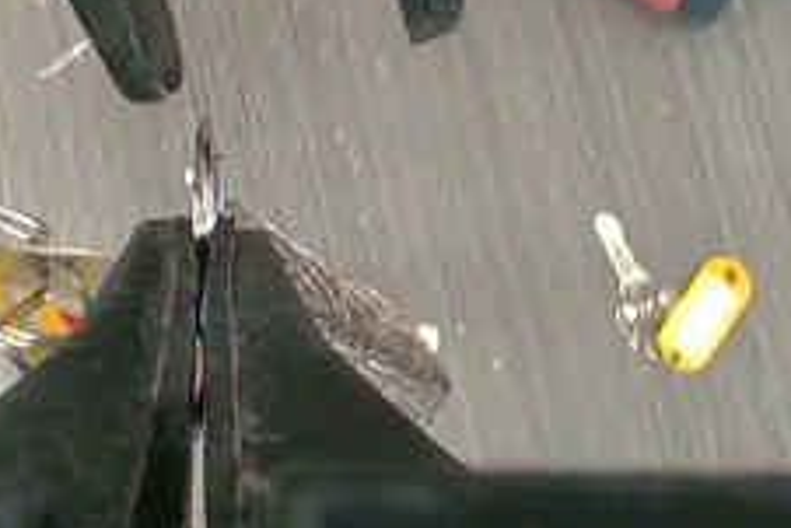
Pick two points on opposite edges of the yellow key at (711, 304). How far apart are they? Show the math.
True span ≈ 4.8 cm
Edge pixels: (670, 365), (739, 264)
Span in the image = √((739 - 670)² + (365 - 264)²) = 122 px
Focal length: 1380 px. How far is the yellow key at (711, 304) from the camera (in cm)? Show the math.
Depth = focal length · true span / span in the image = 1380 · 4.8 / 122 = 54.3 cm
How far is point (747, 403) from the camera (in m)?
0.519
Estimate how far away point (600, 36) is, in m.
0.545
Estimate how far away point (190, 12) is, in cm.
53.9
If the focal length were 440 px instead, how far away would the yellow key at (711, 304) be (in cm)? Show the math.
Depth = focal length · true span / span in the image = 440 · 4.8 / 122 = 17.3 cm
